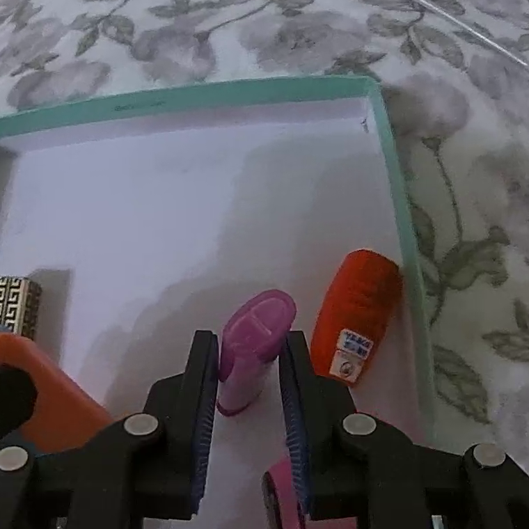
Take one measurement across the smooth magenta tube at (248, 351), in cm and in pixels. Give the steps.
True span: about 1.6 cm
Edge pixels: (220, 338), (272, 362)
Apparent span = sqrt((272 - 220)^2 + (362 - 338)^2) = 57 px
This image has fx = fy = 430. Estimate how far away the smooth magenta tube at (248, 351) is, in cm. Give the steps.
Distance from the camera = focal length * true span / apparent span = 430 * 1.6 / 57 = 12.1 cm
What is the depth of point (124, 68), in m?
0.241
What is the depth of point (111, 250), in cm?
19.2
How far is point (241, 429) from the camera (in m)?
0.156
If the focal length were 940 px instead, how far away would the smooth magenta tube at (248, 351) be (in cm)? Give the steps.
Distance from the camera = focal length * true span / apparent span = 940 * 1.6 / 57 = 26.4 cm
